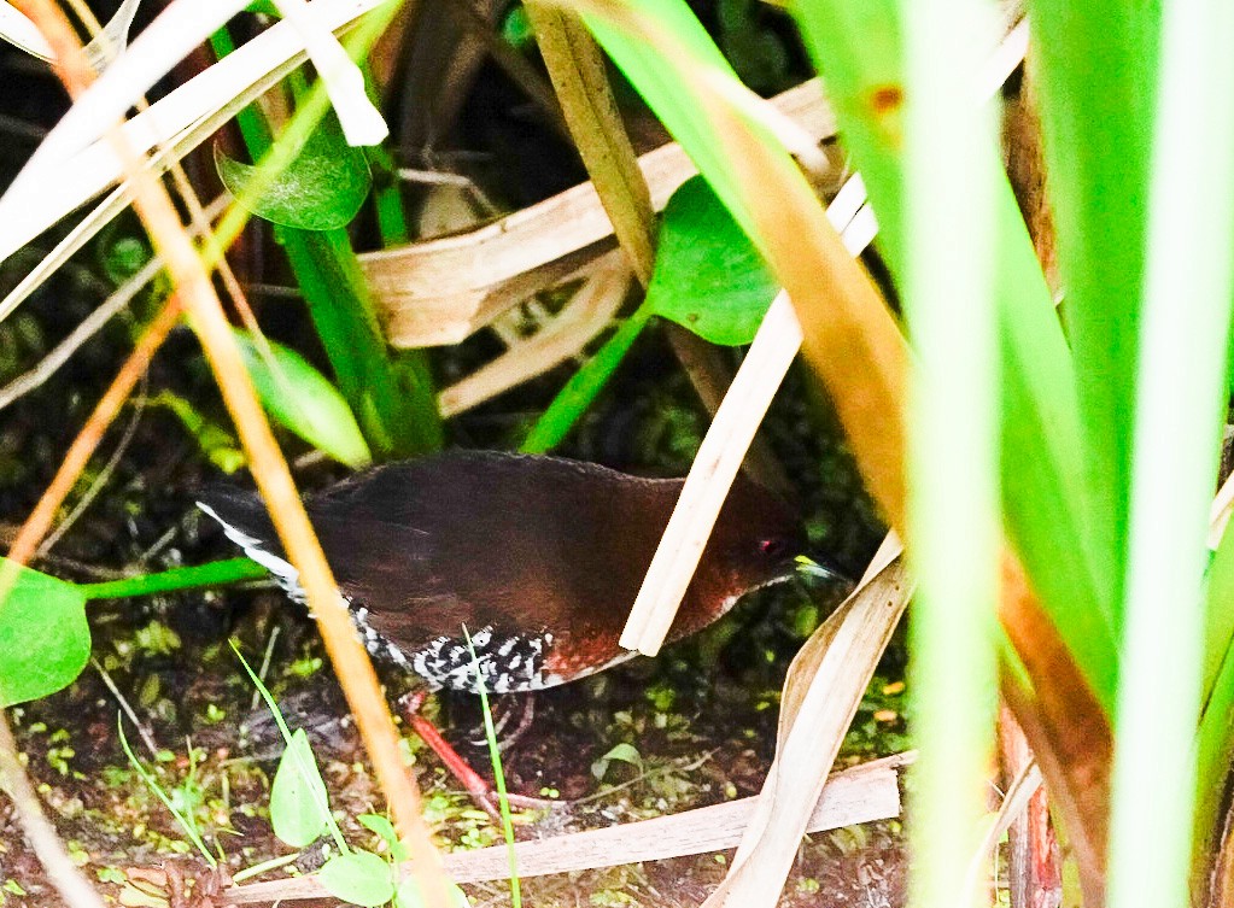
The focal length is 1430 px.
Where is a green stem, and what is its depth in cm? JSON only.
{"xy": [354, 316], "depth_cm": 35.4}
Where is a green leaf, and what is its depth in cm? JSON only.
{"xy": [708, 269], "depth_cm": 31.4}
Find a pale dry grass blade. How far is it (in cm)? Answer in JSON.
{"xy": [725, 451], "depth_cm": 25.5}
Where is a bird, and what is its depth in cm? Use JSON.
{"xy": [508, 564], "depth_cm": 35.1}
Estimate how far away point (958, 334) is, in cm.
16.0
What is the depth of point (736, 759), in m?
0.343
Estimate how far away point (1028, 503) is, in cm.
19.4
